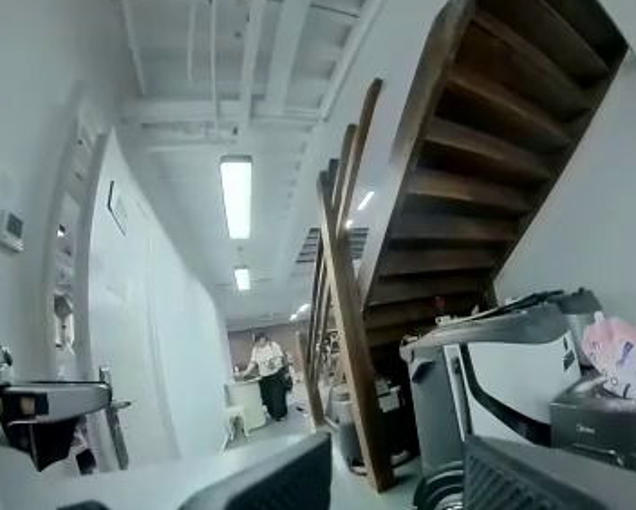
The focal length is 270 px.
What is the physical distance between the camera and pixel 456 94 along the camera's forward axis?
3.486 feet

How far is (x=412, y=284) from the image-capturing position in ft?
6.20

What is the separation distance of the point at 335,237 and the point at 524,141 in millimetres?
1377

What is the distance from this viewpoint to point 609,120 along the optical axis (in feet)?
3.35

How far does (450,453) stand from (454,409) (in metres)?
0.20

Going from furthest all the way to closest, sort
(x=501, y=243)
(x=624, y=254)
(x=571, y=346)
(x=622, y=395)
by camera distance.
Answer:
(x=501, y=243), (x=624, y=254), (x=571, y=346), (x=622, y=395)

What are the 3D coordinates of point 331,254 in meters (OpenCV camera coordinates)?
(0.089, -0.008, 1.876)

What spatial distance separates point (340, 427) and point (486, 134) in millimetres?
2247

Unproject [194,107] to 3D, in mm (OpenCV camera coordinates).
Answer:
(-636, -731, 1338)

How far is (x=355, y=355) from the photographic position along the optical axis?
1671mm

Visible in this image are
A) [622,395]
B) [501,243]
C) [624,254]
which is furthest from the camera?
[501,243]

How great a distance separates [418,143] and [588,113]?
1278 millimetres

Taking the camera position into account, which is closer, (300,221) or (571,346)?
(571,346)

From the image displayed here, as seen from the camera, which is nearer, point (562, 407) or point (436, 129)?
point (562, 407)

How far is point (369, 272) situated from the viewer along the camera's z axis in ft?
5.34

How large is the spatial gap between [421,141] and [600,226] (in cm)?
129.5

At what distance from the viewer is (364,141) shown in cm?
150.8

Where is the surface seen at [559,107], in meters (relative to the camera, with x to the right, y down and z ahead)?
(1.350, -0.983, 1.169)

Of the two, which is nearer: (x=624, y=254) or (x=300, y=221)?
(x=624, y=254)

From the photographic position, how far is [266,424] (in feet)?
12.41

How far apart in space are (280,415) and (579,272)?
4.37 metres

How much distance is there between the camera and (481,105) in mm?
1102

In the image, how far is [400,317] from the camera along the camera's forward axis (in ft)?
6.54
